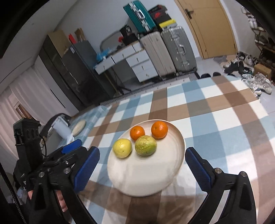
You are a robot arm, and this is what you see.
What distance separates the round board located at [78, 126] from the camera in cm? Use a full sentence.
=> The image puts the round board located at [78, 126] at a depth of 86.6 centimeters.
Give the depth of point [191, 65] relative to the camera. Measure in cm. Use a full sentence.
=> The estimated depth of point [191, 65] from the camera is 130.5 centimeters.
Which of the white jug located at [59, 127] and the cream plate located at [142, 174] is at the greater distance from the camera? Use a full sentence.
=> Measured from the camera, the farther of the white jug located at [59, 127] and the cream plate located at [142, 174] is the white jug.
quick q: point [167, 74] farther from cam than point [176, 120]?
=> Yes.
